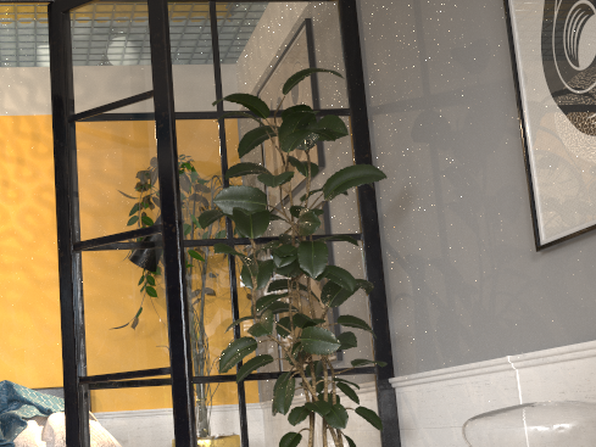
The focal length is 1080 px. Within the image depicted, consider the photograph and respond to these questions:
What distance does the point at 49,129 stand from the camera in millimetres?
7225

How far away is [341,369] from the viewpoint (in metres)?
4.64

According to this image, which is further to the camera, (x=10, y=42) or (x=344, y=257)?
(x=10, y=42)

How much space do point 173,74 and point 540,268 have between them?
2.01 metres

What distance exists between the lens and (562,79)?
317 centimetres

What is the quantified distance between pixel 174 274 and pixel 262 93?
1.09 meters

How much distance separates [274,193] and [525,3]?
1.67 m

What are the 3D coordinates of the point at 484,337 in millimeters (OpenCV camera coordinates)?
(631, 392, 3791)

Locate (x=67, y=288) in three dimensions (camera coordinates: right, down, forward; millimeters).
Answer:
(-954, 269, 4402)

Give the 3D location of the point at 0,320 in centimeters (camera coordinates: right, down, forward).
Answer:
(-194, 64, 689)

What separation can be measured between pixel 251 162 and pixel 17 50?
328 cm

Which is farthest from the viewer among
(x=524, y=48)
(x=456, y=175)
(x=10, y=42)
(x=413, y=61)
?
(x=10, y=42)

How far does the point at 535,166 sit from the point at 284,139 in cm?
108

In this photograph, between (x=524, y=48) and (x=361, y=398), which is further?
(x=361, y=398)

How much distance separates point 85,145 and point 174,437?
128 centimetres

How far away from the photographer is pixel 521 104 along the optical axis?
3.41 meters

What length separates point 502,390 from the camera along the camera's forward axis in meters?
3.66

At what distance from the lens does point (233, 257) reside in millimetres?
4618

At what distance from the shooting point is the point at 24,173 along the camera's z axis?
7126 millimetres

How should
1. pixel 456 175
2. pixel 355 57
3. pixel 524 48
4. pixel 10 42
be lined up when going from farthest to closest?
1. pixel 10 42
2. pixel 355 57
3. pixel 456 175
4. pixel 524 48

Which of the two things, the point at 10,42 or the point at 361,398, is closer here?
the point at 361,398

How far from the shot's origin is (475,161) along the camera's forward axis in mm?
3805

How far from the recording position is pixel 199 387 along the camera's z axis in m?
4.48
